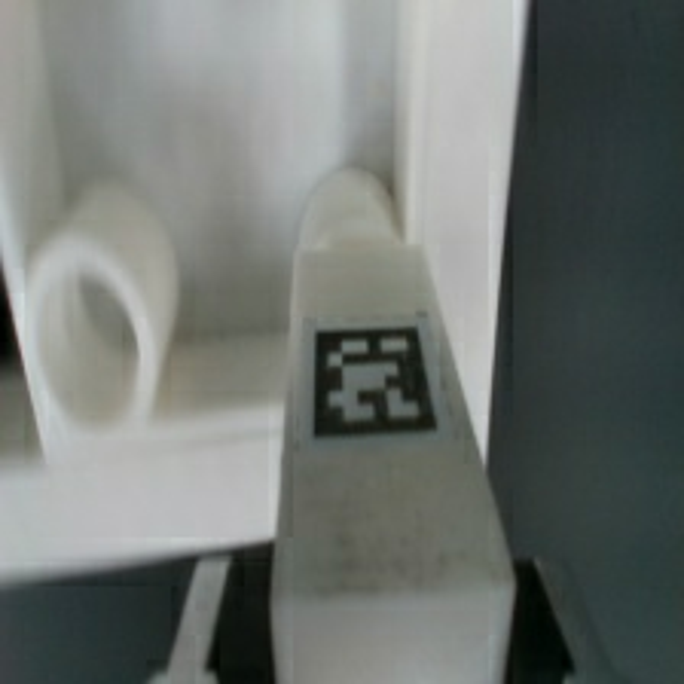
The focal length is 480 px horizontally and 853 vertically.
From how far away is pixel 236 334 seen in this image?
0.511 ft

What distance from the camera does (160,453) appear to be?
13.6 cm

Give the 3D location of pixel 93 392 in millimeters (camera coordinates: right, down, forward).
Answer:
(-71, 9, 136)

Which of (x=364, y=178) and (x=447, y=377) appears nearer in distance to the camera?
(x=447, y=377)

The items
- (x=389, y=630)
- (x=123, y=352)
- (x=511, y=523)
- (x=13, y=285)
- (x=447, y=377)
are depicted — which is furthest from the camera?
(x=511, y=523)

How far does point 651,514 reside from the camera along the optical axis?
18.8 cm

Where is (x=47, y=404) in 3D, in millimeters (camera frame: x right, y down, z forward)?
(-80, 10, 129)

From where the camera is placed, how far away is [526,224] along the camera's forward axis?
0.504ft

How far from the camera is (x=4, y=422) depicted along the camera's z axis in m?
0.131

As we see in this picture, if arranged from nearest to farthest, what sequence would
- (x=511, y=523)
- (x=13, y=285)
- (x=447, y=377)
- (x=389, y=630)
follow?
1. (x=389, y=630)
2. (x=447, y=377)
3. (x=13, y=285)
4. (x=511, y=523)

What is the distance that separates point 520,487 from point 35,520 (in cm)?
15.9

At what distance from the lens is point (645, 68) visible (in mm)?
143

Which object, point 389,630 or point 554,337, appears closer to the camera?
point 389,630

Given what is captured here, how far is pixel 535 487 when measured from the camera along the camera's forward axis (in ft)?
0.593

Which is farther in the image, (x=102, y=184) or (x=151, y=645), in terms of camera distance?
(x=151, y=645)

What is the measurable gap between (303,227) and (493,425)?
80mm

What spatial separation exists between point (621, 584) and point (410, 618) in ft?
0.561

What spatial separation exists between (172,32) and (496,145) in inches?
3.47

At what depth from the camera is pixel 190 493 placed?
0.456 feet

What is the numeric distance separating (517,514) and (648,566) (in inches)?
2.35

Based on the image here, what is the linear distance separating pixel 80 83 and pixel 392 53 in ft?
0.287

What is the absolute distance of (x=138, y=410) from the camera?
133 millimetres

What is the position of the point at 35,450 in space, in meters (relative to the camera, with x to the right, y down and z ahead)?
(-0.086, 0.018, 0.133)
